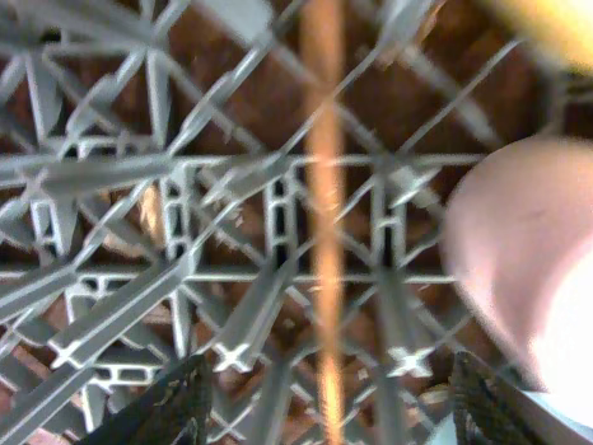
[INFO] fingertips → the blurred chopstick @ (327,230) (centimetres): 10.3
